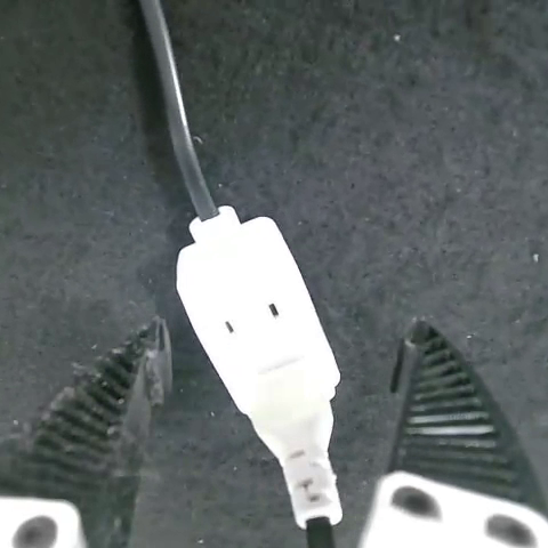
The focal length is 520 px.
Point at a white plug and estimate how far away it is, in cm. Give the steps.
Position in the image: (240, 285)
Edges: (227, 387), (327, 343)
Apparent size = sqrt((327 - 227)^2 + (387 - 343)^2) = 109 px
Actual size: about 2.8 cm
Depth = focal length * actual size / apparent size = 520 * 2.8 / 109 = 13.4 cm
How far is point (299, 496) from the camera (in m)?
0.113
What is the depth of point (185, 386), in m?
0.161
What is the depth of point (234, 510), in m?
0.188
